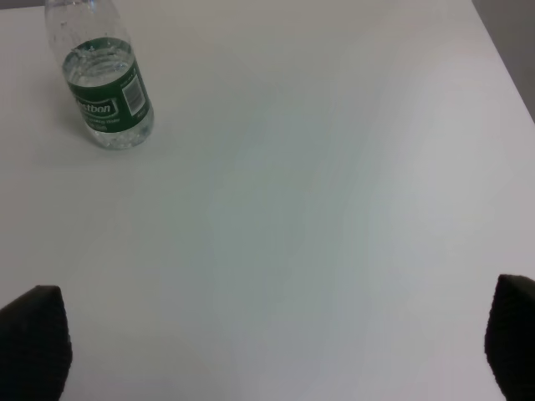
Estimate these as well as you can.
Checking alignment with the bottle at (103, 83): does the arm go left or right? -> left
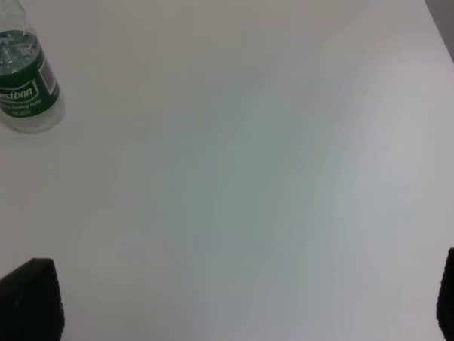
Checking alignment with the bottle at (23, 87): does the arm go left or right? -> left
